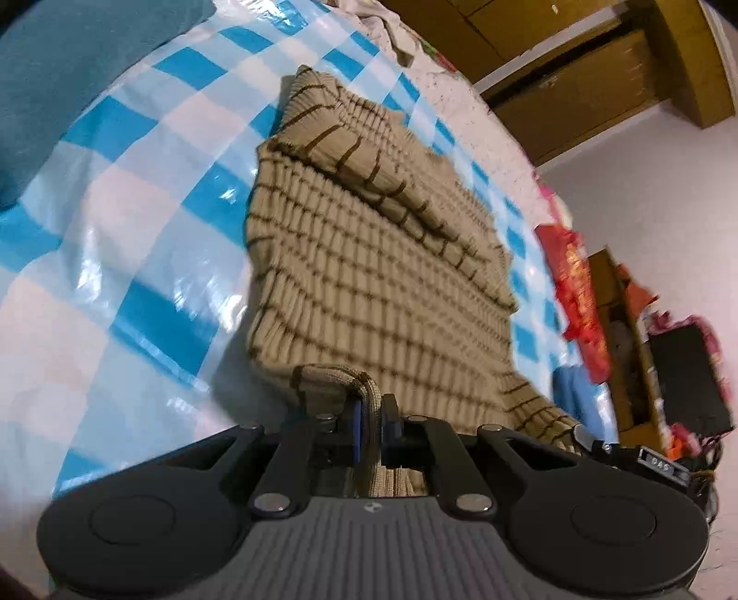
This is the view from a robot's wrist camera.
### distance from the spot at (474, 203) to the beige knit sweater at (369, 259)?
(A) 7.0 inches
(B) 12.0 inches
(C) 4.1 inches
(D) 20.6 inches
B

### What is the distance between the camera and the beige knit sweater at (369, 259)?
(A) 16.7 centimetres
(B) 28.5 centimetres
B

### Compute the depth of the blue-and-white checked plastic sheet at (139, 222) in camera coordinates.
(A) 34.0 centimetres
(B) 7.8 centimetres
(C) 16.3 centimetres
C

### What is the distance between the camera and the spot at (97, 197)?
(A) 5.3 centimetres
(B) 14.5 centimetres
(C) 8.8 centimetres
B

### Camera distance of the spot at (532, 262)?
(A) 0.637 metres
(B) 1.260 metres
A

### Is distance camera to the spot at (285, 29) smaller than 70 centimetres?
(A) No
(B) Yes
B

